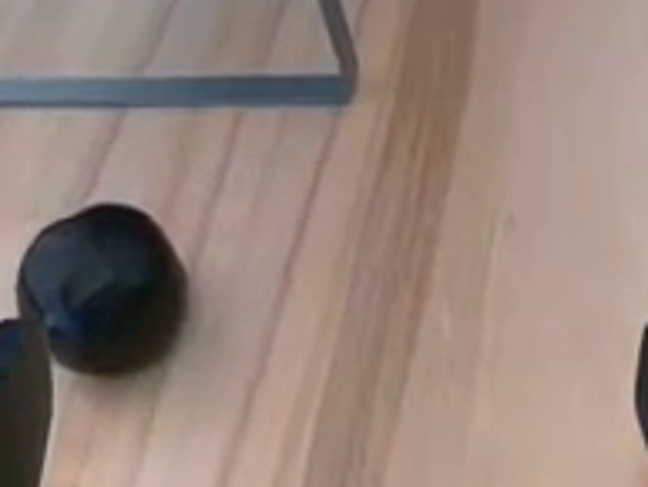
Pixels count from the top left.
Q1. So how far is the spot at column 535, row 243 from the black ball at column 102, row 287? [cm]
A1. 14.2 centimeters

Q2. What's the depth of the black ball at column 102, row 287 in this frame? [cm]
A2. 34.5 centimeters

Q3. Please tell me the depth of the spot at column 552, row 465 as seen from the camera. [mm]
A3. 317 millimeters

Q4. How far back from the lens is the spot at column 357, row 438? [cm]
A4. 33.8 centimeters

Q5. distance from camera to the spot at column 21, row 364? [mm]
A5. 95 millimeters

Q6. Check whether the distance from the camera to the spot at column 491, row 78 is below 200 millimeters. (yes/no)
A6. no

